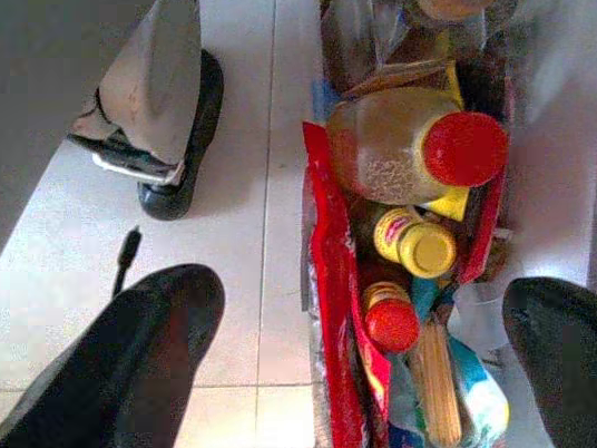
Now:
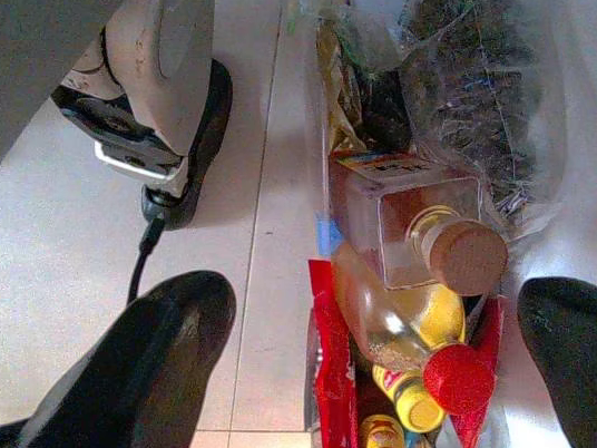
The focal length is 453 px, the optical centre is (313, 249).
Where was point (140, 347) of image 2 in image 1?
on the gripper
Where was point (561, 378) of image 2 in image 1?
on the gripper
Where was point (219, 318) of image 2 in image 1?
on the gripper
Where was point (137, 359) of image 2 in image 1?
on the gripper
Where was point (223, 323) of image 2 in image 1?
on the gripper
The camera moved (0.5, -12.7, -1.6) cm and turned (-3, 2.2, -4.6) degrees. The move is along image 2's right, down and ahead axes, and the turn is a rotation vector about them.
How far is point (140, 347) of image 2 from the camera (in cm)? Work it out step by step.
In image 1: it moves with the camera, so can't triangulate
Depth ~ 6.6 cm
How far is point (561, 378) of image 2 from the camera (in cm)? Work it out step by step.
In image 1: it moves with the camera, so can't triangulate
Depth ~ 8.5 cm
